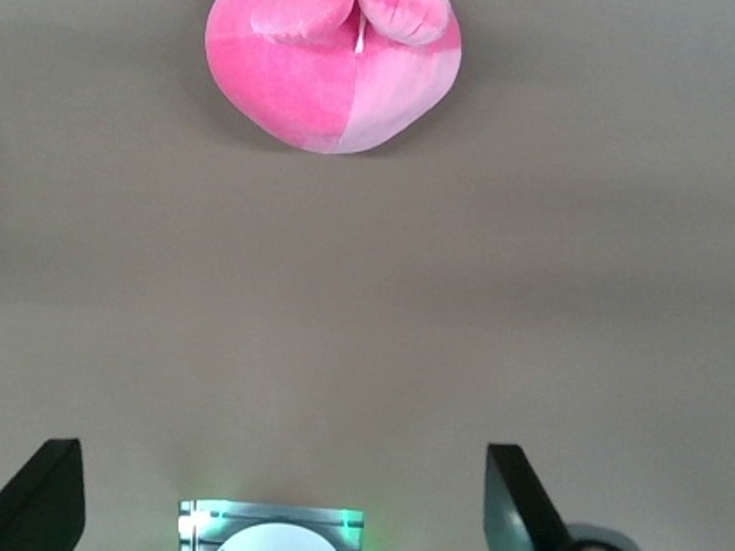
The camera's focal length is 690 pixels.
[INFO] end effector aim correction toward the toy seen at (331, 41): right 9 mm, up 132 mm
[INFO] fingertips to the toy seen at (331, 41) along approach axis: 264 mm
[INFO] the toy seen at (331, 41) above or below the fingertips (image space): above
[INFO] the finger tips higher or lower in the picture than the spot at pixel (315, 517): higher
